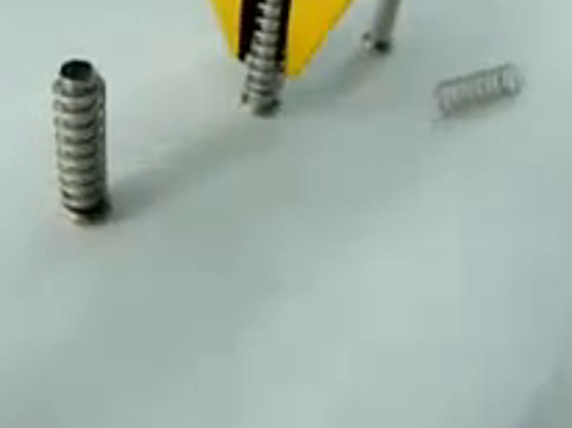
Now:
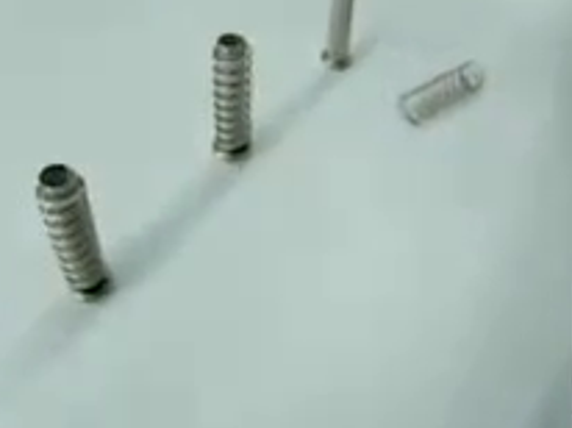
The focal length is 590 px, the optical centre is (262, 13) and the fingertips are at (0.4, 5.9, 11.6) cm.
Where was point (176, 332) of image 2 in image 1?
[173, 272]
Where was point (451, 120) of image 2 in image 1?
[484, 118]
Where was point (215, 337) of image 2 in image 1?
[214, 285]
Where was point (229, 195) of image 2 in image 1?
[250, 150]
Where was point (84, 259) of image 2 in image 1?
[88, 175]
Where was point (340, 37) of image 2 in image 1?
[384, 19]
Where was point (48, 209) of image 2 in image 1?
[63, 106]
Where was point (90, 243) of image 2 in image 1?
[97, 160]
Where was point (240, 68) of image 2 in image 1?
[283, 14]
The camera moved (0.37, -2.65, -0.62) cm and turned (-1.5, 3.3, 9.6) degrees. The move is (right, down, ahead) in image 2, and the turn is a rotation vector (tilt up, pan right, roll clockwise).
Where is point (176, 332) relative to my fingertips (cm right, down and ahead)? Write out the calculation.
In image 1: (173, 272)
Lens distortion: too large to triangulate
Depth by eye ~ 17.6 cm
Right of the camera ~ -2.9 cm
Down from the camera ~ 10.7 cm
From the fingertips = (right, down, depth) - fingertips = (-2.9, 10.7, 17.6) - (0.4, 5.9, 11.6) = (-3.3, 4.8, 6.0) cm
Between the fingers? no
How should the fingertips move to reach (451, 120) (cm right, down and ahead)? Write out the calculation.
In image 1: (484, 118)
Lens distortion: significant, but it mostly cancels in the depth
With the camera's turn undone = (484, 118) rotated by (1.5, -3.3, -9.6) degrees = (458, 66)
Disparity in y = 66 - 120 = -54 px
Pixels from centre = 66 - 13 = 53 px
Depth = (focal length * move down - pixels from centre * move ahead) / disparity = (590 * (-2.65) - 53 * (-0.62)) / (-54) = (-1563.5 - (-32.86)) / (-54) = -1530.64 / (-54) = 28.3 cm
Right of the camera ~ 9.5 cm
Down from the camera ~ 5.4 cm
From the fingertips = (right, down, depth) - fingertips = (9.5, 5.4, 28.3) - (0.4, 5.9, 11.6) = (9.1, -0.5, 16.7) cm
Between the fingers? no
